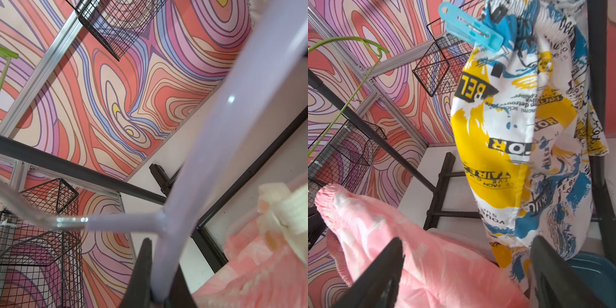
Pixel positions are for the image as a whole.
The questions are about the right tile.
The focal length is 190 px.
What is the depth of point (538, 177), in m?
0.21
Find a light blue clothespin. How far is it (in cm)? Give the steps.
Position in the image: (469, 29)
Opposite edges: (438, 10), (499, 49)
Size in pixels = sqrt((499 - 438)^2 + (49 - 10)^2) = 72 px
Physical size: about 5.5 cm
Distance from the camera = focal length * physical size / size in pixels = 190 * 5.5 / 72 = 14.5 cm
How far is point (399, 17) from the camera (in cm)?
60.5
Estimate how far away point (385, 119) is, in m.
0.92
